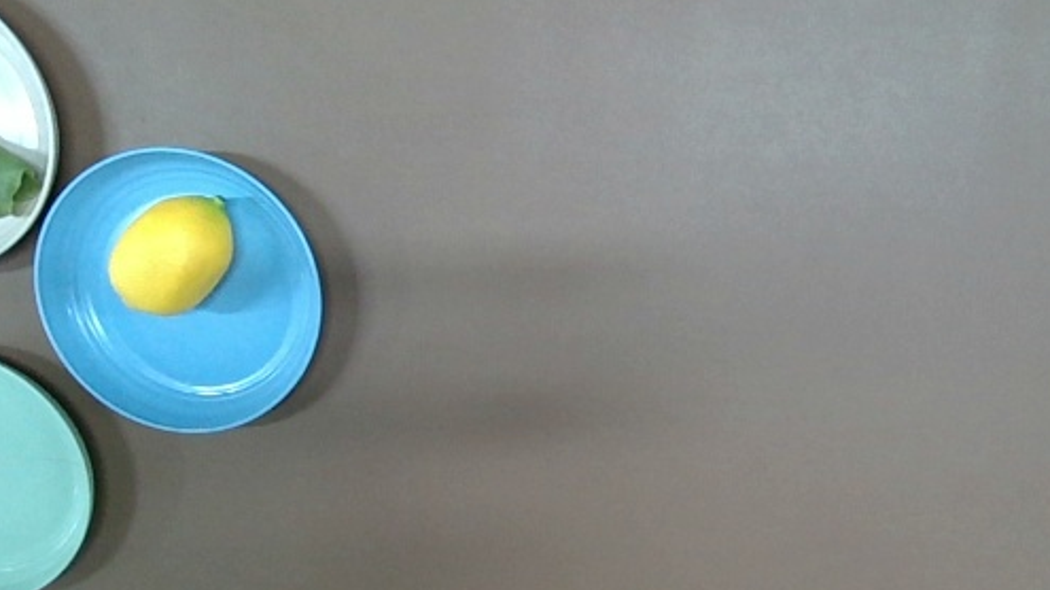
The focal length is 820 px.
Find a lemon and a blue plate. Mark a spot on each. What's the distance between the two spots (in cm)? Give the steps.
Lemon: pixel (172, 257), depth ≈ 52.0 cm
Blue plate: pixel (204, 370), depth ≈ 59.4 cm
Offset across the image ≈ 7.7 cm
Depth offset = 59.4 - 52.0 = 7.4 cm
Distance = sqrt(offset across the image^2 + depth offset^2) = sqrt(7.7^2 + 7.4^2) = 10.7 cm
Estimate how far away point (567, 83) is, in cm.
55.8
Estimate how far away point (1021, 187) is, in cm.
56.4
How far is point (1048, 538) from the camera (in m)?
0.614
